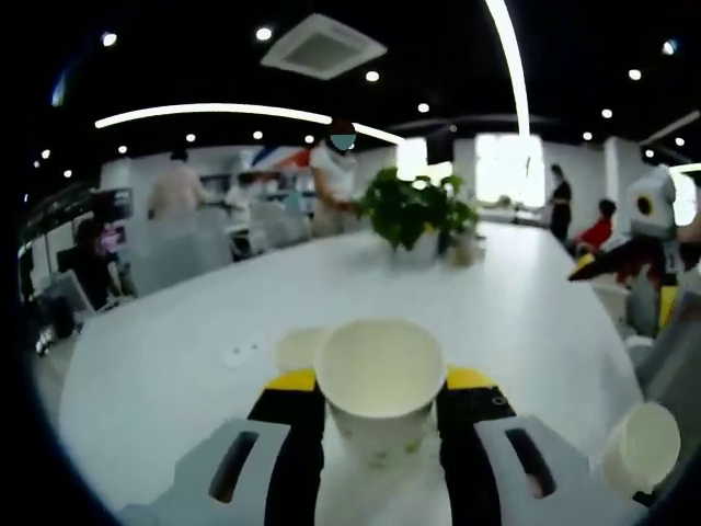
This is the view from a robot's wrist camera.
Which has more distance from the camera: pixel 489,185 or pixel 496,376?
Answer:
pixel 489,185
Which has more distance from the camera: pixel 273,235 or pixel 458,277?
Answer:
pixel 273,235
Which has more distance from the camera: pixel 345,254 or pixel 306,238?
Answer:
pixel 306,238
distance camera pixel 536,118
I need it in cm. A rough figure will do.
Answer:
around 301 cm
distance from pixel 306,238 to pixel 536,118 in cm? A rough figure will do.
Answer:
around 472 cm
